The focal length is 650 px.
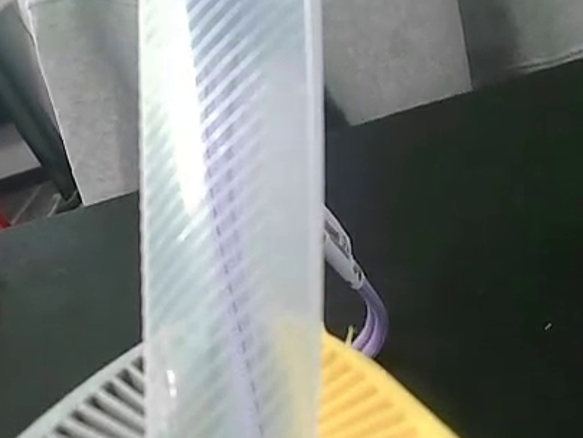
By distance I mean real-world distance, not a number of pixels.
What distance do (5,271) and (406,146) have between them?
12.30 inches

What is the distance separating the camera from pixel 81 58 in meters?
0.561

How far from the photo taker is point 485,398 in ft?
0.888

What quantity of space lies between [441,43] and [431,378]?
368mm

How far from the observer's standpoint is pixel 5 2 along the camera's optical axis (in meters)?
2.046

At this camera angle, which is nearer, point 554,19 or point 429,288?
point 429,288

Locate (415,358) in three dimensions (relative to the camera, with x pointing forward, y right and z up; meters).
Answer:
(0.298, 0.054, -0.061)

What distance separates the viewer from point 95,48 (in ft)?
1.829

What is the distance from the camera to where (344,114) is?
24.94 inches

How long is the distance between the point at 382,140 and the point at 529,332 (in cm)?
20.1

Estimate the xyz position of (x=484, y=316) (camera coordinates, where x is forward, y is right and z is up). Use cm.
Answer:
(30.4, 8.7, -4.3)

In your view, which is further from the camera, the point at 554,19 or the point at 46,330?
the point at 554,19

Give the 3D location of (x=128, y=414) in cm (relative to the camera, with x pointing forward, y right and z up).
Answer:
(12.7, -3.1, -3.7)

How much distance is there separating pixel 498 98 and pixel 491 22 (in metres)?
0.186

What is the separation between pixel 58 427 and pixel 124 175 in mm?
511

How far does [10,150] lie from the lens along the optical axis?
2272 millimetres

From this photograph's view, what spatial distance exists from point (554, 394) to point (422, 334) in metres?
0.063

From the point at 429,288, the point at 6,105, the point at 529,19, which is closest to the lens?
the point at 429,288

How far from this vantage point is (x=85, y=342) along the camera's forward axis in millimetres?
389

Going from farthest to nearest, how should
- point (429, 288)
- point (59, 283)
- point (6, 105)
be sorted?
point (6, 105) → point (59, 283) → point (429, 288)

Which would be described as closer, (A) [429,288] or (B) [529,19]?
(A) [429,288]

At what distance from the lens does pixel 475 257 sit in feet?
1.106

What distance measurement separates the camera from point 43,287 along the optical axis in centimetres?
45.5
